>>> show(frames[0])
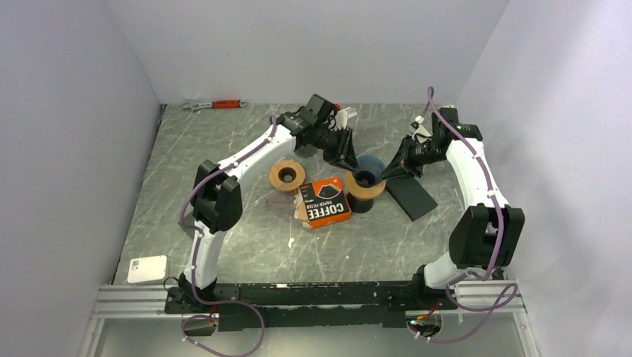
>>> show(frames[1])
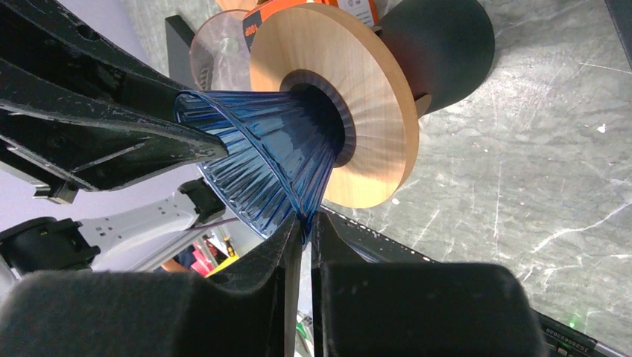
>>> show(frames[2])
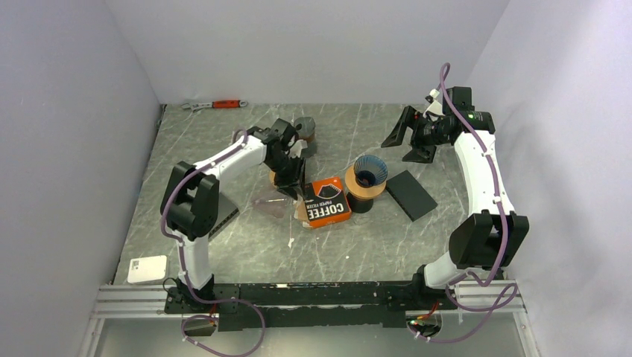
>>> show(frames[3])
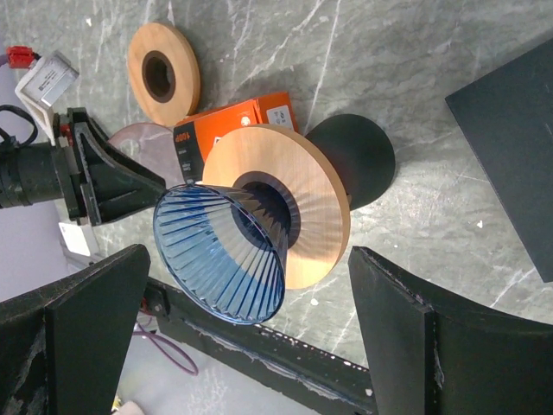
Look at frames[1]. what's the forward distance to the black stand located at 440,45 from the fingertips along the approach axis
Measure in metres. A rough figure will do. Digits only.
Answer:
0.11
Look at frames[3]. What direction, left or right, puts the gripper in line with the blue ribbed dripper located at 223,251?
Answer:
left
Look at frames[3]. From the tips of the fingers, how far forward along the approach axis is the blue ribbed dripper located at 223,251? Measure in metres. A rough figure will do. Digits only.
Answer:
0.06
